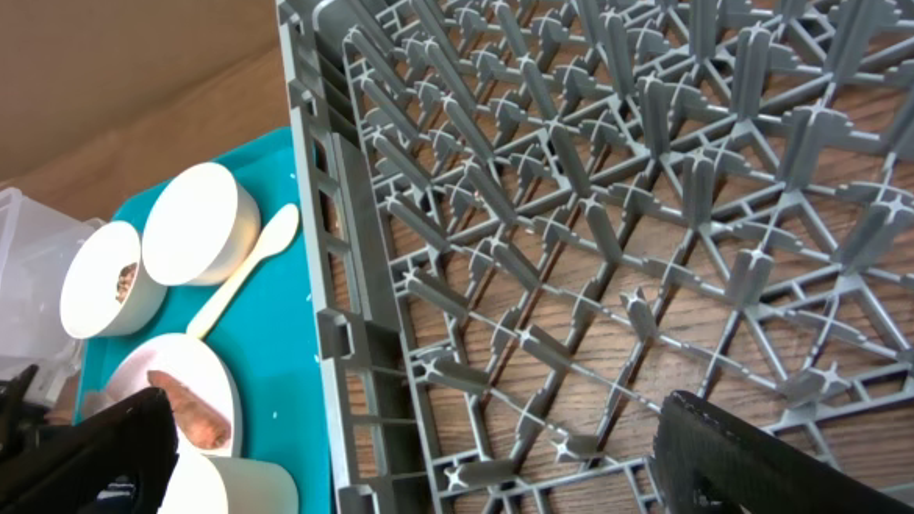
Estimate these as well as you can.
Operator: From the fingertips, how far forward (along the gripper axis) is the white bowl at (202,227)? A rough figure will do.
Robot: 348 millimetres
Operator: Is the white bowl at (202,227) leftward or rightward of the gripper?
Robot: Left
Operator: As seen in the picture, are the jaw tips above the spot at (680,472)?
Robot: Yes
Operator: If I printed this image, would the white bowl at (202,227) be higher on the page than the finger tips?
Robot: Yes
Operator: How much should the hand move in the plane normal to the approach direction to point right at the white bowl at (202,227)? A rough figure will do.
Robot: 196 millimetres left; 118 millimetres down
